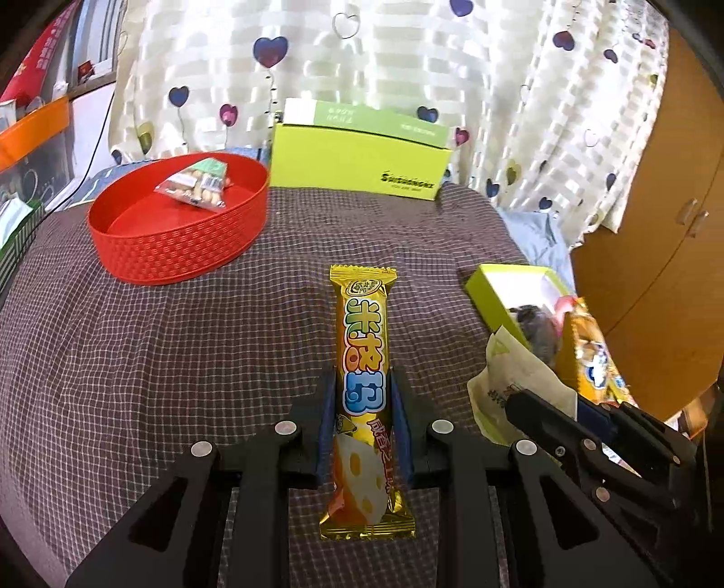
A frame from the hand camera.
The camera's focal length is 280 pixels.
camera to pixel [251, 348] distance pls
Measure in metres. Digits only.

0.193

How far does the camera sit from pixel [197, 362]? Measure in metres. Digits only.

0.175

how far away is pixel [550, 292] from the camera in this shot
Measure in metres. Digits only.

0.318

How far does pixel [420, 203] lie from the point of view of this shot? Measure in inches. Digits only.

16.6

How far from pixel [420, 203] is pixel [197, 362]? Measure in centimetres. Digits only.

38.5

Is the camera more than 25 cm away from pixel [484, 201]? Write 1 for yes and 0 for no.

1

